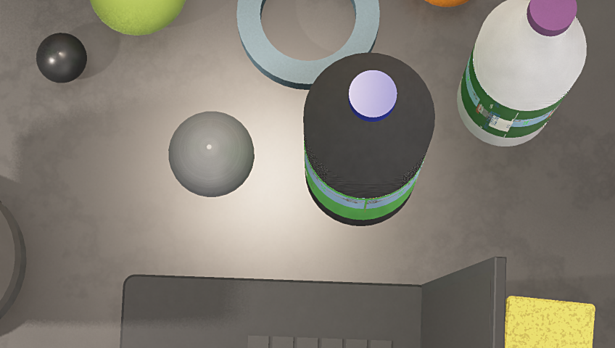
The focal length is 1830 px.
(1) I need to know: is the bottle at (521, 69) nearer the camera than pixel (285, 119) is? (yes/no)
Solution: Yes
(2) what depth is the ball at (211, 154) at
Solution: 1.39 metres
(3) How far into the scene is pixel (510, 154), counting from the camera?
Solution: 1.45 metres
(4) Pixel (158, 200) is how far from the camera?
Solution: 1.45 metres
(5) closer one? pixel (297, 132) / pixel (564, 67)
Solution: Pixel (564, 67)
